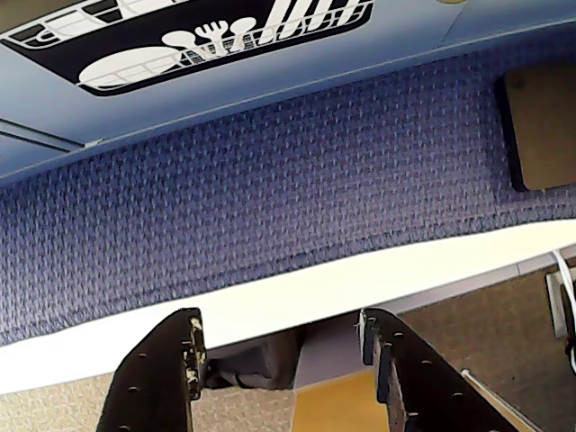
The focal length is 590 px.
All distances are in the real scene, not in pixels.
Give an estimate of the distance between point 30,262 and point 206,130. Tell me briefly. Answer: roughly 0.130 meters
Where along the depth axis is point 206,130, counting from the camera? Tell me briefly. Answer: Roughly 0.326 meters from the viewpoint.
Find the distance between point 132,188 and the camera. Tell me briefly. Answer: Maybe 0.328 meters.
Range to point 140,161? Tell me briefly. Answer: Maybe 0.327 meters.
